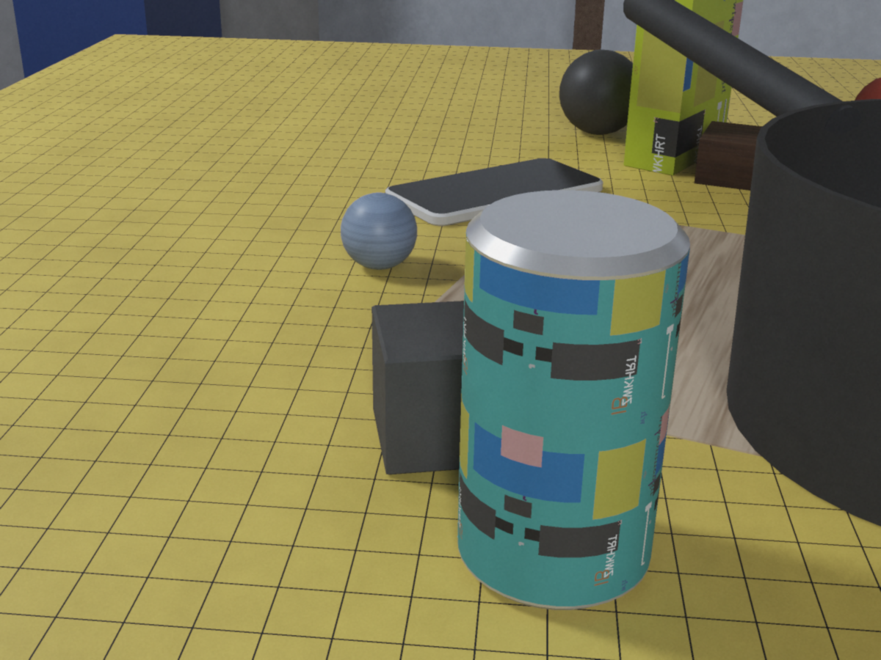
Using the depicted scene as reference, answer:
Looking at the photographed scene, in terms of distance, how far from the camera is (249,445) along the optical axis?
0.426 m

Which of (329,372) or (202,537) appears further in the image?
(329,372)

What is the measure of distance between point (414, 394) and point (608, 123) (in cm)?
49.7

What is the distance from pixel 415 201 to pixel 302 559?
35.6 centimetres

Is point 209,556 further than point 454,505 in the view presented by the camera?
No

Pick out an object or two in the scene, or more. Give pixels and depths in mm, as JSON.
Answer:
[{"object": "can", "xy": [566, 392], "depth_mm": 301}]

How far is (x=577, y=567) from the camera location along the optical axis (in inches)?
12.90

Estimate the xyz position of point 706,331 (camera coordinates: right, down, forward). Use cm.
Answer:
(13.2, 0.1, 52.6)

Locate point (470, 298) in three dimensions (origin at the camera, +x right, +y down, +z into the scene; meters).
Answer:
(0.009, -0.009, 0.313)

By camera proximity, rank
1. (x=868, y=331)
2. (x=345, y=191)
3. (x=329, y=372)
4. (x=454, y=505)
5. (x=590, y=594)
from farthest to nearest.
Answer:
1. (x=345, y=191)
2. (x=329, y=372)
3. (x=454, y=505)
4. (x=868, y=331)
5. (x=590, y=594)

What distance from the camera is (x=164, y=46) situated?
1.161 meters

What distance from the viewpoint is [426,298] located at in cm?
56.0

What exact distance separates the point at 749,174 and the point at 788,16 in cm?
229.1

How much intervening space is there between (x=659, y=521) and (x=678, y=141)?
430mm

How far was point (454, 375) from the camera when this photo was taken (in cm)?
39.3

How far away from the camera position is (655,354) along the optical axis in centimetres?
30.4

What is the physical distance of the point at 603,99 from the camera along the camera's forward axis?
818mm

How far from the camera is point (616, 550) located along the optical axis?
0.329 meters
